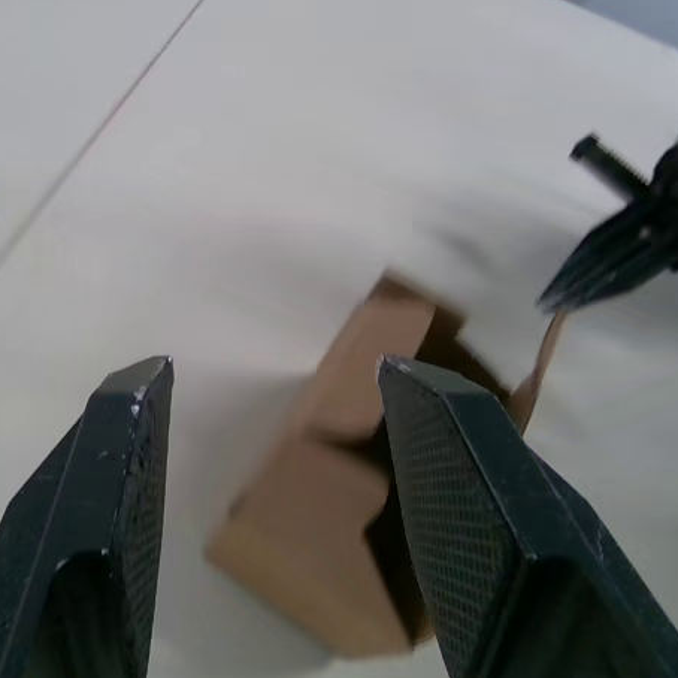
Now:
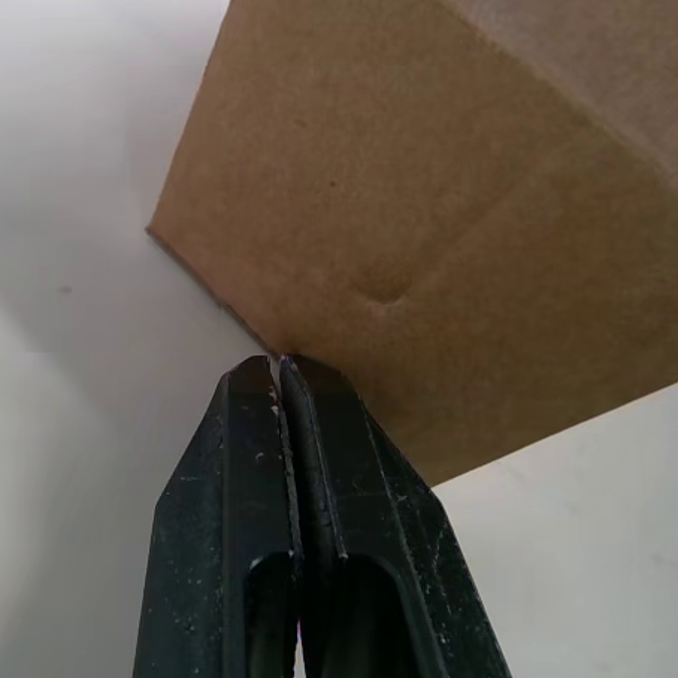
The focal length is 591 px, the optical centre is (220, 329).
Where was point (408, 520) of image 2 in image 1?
on the gripper
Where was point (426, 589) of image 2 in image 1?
on the gripper
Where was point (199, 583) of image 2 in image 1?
on the gripper
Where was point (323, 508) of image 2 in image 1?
on the gripper
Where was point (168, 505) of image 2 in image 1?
on the gripper
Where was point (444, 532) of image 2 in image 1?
on the gripper
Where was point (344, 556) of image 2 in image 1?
on the gripper
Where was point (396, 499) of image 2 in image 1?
on the gripper
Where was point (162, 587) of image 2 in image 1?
on the gripper
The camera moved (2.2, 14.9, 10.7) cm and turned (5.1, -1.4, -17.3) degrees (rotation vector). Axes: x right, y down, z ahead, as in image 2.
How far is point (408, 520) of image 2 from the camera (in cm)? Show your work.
Match in image 1: it moves with the camera, so can't triangulate
Depth ≈ 6.2 cm
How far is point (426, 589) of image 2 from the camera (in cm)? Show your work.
Match in image 1: it moves with the camera, so can't triangulate
Depth ≈ 5.6 cm
